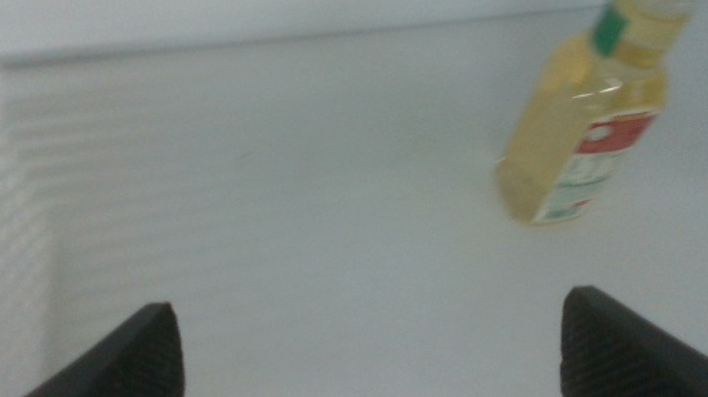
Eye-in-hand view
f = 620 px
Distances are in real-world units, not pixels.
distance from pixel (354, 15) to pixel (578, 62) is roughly 23.8 centimetres
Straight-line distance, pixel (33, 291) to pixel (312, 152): 21.6 centimetres.
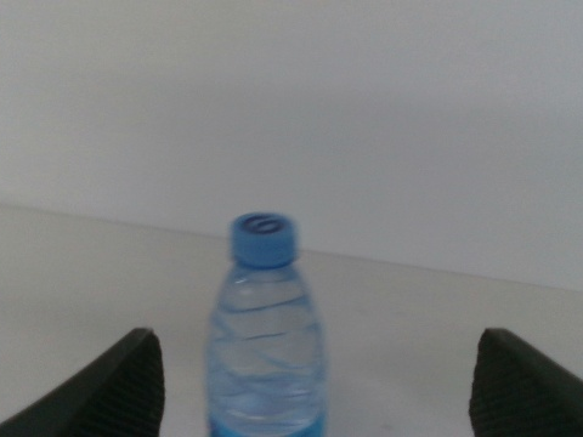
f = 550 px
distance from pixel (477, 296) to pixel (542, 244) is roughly 7.8 centimetres
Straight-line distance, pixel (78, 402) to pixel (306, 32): 43.3 centimetres.
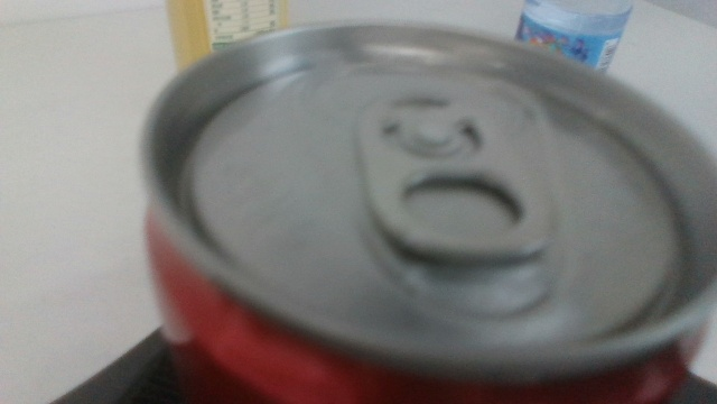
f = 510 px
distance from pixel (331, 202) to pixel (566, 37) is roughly 18.3 centimetres
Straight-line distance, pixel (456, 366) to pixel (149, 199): 18.5 centimetres.
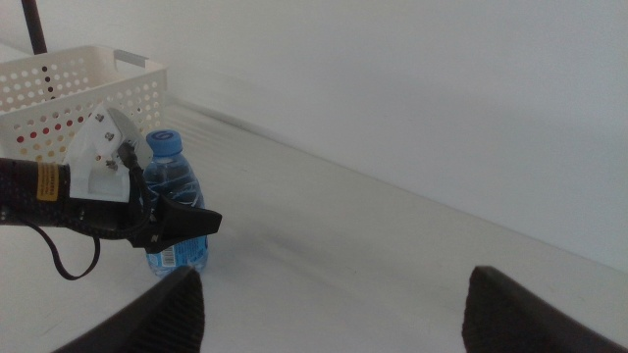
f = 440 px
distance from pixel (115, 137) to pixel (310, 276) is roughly 25.8 centimetres
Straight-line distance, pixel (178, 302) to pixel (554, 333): 7.5 centimetres.
